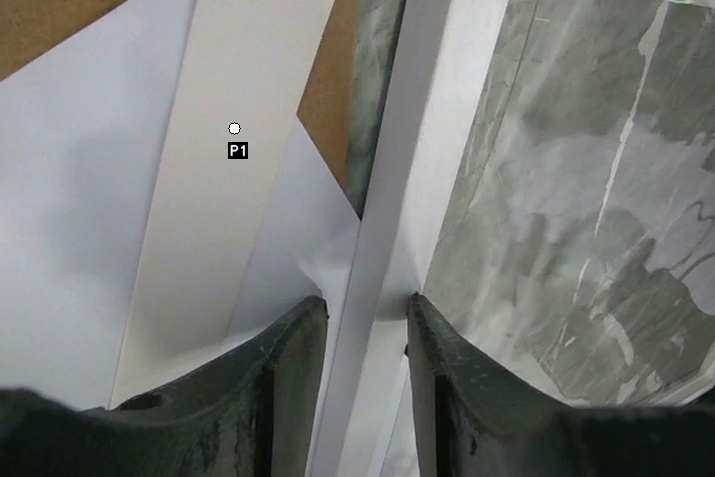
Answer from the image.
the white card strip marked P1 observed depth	10.7 centimetres.
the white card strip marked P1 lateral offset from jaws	2.4 centimetres to the left.
